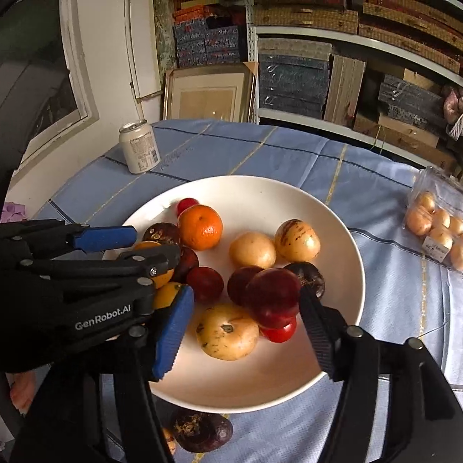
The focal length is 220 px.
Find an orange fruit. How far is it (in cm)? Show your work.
Location: (199, 224)
Opposite edges: (196, 204), (206, 249)
Apparent size = sqrt((206 - 196)**2 + (249 - 204)**2) = 46 px
Physical size ~ 4.6 cm
Distance from the camera = focal length * physical size / apparent size = 220 * 4.6 / 46 = 22.0 cm
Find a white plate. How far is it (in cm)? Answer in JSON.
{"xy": [273, 373], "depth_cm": 13.9}
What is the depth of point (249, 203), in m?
0.270
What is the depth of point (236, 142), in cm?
41.5
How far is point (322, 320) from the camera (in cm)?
8.5
